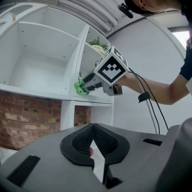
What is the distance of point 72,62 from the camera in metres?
0.23

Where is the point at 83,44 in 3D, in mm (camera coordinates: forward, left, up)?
(240, 63, 285)

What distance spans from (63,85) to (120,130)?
340 mm

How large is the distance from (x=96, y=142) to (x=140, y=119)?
66.0cm

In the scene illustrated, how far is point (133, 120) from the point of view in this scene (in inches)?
21.88

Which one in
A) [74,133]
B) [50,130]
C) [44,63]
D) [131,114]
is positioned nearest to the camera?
[74,133]

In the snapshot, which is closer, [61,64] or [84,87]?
[84,87]

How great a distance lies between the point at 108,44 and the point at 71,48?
0.42m

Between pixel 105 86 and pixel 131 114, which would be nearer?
pixel 105 86

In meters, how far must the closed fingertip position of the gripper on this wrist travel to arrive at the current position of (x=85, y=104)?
0.13

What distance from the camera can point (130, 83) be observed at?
171 millimetres

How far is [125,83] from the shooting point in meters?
0.18

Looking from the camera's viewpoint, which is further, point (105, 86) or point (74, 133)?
point (105, 86)

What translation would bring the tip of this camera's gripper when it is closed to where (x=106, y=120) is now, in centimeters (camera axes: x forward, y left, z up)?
(28.2, -8.0, -12.5)

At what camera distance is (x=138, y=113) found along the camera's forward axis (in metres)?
0.54

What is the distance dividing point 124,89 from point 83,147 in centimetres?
73.9

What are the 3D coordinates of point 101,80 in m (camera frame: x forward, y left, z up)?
(0.167, -0.017, 0.048)

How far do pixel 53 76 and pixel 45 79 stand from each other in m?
0.06

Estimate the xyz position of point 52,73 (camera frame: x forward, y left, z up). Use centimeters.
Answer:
(33.1, 31.4, 16.5)

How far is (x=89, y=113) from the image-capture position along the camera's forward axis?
61.5cm

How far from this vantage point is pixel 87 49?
29.4cm

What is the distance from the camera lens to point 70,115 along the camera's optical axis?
0.19 meters

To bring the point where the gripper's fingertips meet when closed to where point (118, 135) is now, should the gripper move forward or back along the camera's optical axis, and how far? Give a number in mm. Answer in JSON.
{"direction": "back", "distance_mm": 46}

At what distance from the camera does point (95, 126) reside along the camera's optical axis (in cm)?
9.7

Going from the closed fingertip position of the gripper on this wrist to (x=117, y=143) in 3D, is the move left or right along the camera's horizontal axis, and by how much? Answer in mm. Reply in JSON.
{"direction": "right", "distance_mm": 27}

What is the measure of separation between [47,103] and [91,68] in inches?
18.92

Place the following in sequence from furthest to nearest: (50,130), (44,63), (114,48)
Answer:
(50,130)
(44,63)
(114,48)
